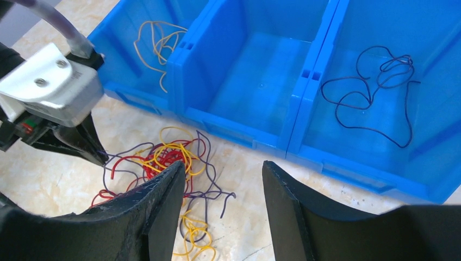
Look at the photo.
(1) left/right distance from the fingertips to the blue bin seen at (412, 173)
(Unit: inches)
Solution: right 8.4
(2) How far ahead of the fingertips, along the gripper's axis, is the blue bin seen at (412, 173) (inches)?
Solution: 2.2
